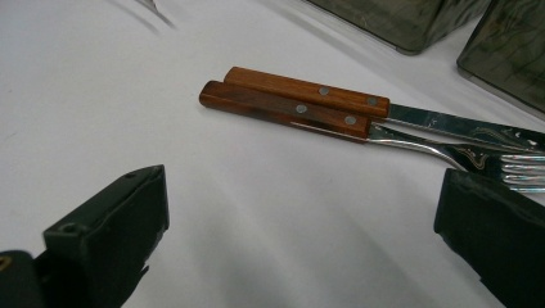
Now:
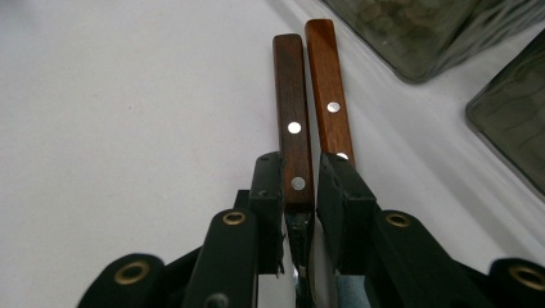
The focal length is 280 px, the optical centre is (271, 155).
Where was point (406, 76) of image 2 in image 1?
[406, 48]
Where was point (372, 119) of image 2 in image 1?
[388, 80]
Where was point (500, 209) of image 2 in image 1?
[504, 123]
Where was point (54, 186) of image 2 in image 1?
[141, 154]
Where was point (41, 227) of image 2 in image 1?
hidden
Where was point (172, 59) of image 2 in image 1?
[219, 60]
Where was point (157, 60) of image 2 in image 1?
[206, 62]
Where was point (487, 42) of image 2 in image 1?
[459, 22]
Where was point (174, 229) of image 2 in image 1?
[253, 169]
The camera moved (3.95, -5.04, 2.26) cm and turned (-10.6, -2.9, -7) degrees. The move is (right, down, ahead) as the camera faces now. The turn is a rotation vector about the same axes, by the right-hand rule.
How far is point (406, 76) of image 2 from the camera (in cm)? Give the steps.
In image 1: (406, 48)
Lens distortion: small
Corrected for the turn = (406, 48) rotated by (10.6, 2.9, 7) degrees = (454, 0)
Disparity in y = 0 - 76 = -76 px
Pixels from centre = 0 - 155 = -155 px
Depth = (focal length · move down - pixels from centre · move ahead) / disparity = (280 · (-5.04) - (-155) · 2.26) / (-76) = (-1411.2 - (-350.3)) / (-76) = -1060.9 / (-76) = 14.0 cm
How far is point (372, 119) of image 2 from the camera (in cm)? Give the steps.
In image 1: (388, 80)
Lens distortion: small
Corrected for the turn = (388, 80) rotated by (10.6, 2.9, 7) degrees = (426, 36)
Disparity in y = 36 - 119 = -83 px
Pixels from centre = 36 - 155 = -119 px
Depth = (focal length · move down - pixels from centre · move ahead) / disparity = (280 · (-5.04) - (-119) · 2.26) / (-83) = (-1411.2 - (-268.94)) / (-83) = -1142.26 / (-83) = 13.8 cm
